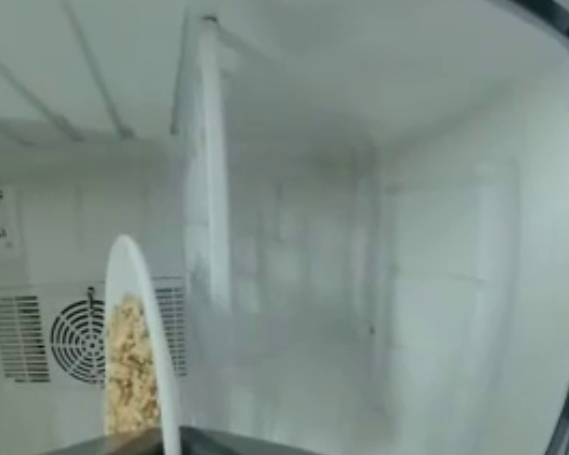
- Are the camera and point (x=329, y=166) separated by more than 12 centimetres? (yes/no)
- Yes.
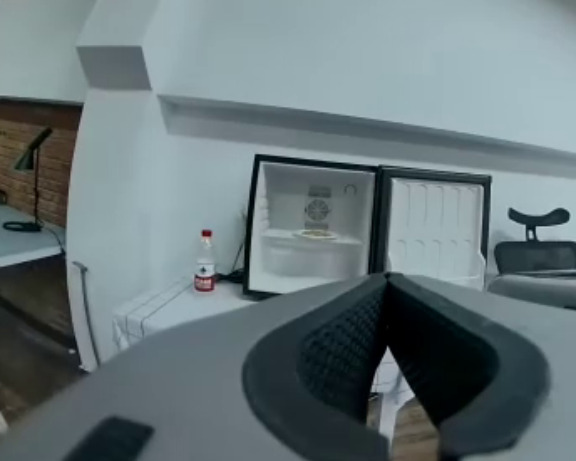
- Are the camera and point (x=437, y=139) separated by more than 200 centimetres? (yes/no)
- No.
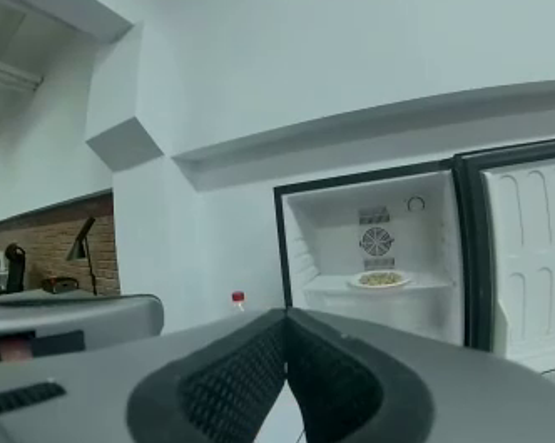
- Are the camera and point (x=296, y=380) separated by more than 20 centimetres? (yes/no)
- No.
